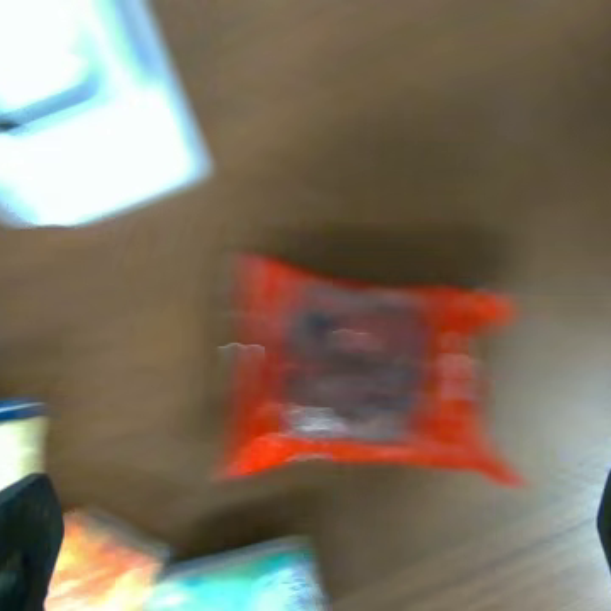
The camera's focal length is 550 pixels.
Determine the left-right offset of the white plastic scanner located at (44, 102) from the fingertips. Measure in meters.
left: 0.151 m

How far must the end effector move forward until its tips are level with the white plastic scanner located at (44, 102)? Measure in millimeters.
about 232 mm

